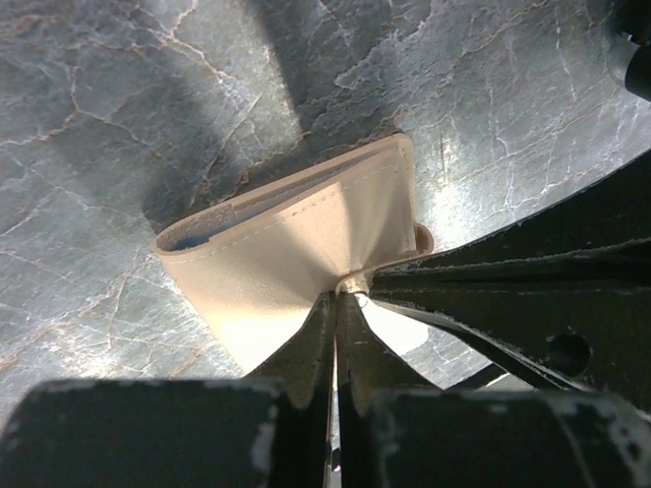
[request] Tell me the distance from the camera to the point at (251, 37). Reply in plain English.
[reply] Estimated at 10 centimeters.
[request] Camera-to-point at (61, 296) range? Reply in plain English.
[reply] Depth: 13 centimeters.
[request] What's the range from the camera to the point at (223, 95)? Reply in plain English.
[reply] Looks like 11 centimeters.
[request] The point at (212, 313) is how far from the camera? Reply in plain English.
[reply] The point at (212, 313) sits about 14 centimeters away.
